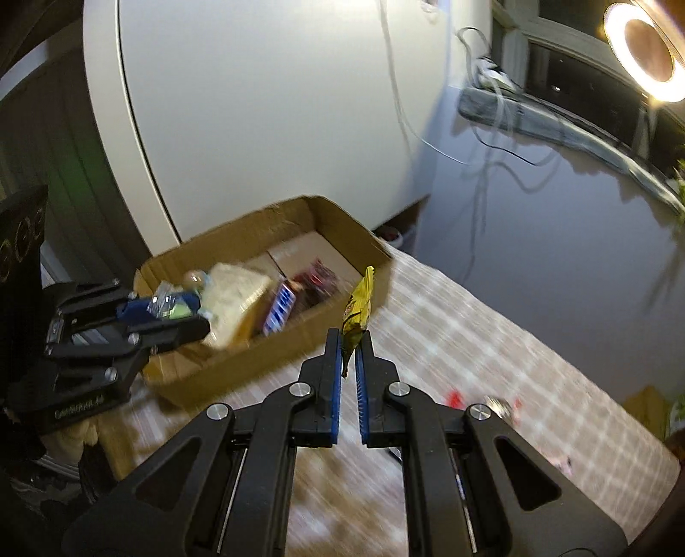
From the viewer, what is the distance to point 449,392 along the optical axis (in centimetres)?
21.2

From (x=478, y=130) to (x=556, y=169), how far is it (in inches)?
8.11

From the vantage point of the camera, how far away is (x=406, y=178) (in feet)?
1.932

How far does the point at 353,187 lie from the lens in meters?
0.479

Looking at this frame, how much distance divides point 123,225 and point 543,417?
1.907 ft

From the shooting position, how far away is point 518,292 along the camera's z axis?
2.062ft

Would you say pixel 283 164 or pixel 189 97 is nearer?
pixel 189 97

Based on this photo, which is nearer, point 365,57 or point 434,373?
point 434,373

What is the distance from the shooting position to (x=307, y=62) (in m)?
0.269

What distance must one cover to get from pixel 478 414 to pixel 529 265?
672mm

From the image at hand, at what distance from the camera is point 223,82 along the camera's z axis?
21.6cm

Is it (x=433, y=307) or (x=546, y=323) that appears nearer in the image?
(x=433, y=307)

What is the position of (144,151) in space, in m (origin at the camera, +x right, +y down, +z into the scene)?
(-0.211, -0.124, 0.196)

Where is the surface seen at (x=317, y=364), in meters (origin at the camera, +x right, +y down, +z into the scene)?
(-0.010, 0.035, 0.093)

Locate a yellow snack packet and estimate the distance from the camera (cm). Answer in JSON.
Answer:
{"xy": [358, 313], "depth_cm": 12.1}

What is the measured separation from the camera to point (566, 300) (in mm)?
509

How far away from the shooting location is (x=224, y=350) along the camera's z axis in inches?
8.36

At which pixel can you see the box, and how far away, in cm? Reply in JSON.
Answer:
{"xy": [274, 356], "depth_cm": 21.5}

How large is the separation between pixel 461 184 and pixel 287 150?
1.595 ft
